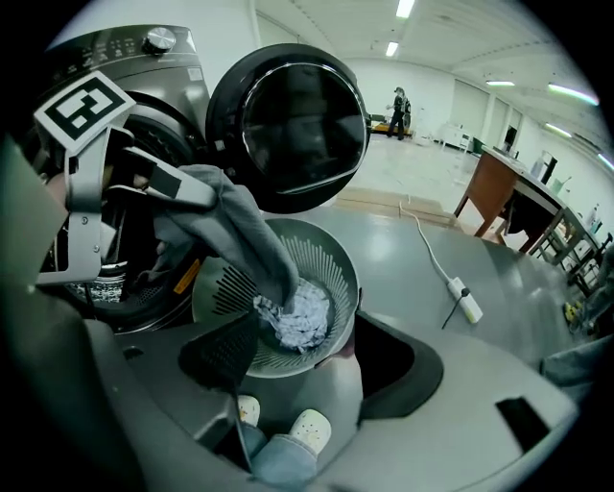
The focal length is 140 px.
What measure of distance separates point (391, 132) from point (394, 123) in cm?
30.9

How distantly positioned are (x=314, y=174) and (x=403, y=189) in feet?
5.172

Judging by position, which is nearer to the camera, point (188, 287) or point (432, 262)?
point (188, 287)

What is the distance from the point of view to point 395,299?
45.2 centimetres

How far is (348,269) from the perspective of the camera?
274 millimetres

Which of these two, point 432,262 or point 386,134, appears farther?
point 386,134

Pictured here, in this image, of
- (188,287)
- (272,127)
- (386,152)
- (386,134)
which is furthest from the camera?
(386,134)

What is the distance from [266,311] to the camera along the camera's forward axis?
0.439 meters

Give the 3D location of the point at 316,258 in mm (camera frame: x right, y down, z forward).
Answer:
(27, 46, 423)

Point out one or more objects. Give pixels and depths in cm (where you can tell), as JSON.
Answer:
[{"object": "pale checked cloth", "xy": [304, 311], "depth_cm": 42.6}, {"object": "basket", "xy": [331, 255], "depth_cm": 34.4}, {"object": "garment", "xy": [240, 227]}, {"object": "wooden desk", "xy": [499, 192]}]

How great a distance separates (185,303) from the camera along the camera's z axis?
0.936 ft

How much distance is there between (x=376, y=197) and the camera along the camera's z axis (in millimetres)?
1064

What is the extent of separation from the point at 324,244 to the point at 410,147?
432.2cm

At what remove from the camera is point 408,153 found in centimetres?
244.6

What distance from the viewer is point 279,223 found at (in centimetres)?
37.5

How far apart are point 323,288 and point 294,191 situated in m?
0.345

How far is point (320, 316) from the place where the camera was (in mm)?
436

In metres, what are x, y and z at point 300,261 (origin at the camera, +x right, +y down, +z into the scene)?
(-0.021, 0.062, 0.484)
